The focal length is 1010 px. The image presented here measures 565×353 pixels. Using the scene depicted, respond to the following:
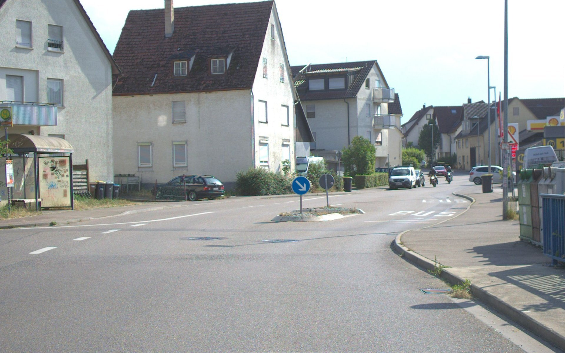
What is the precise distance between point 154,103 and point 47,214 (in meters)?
34.5

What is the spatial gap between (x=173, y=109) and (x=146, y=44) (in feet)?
19.0

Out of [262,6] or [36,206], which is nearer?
[36,206]

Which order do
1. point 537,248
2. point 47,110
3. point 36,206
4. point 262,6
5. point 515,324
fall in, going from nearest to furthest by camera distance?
point 515,324, point 537,248, point 36,206, point 47,110, point 262,6

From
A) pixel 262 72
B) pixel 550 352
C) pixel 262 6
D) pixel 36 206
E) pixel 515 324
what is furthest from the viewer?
pixel 262 6

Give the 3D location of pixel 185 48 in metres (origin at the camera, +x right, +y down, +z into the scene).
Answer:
(-6.23, -8.07, 65.83)

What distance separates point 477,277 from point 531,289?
130 centimetres

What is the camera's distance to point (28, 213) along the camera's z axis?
3160cm

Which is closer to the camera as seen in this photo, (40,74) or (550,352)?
(550,352)

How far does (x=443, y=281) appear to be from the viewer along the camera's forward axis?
1337cm

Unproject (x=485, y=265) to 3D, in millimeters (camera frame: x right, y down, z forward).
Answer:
(2905, 1300, 14256)

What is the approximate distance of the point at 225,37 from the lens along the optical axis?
66.3 m

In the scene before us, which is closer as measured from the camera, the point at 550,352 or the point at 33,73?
the point at 550,352

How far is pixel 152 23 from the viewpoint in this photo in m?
69.0

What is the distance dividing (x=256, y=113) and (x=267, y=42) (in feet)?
16.8

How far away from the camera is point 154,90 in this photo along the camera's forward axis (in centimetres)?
6482

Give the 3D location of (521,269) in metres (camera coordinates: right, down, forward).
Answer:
(3.22, 1.29, 13.45)

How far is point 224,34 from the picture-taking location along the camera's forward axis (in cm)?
6664

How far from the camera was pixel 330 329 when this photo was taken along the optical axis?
938 centimetres

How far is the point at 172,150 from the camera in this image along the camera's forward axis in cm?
6466

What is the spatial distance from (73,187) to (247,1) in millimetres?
33245

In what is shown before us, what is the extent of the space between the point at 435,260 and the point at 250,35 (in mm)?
51499

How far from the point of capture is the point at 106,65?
51.1 meters
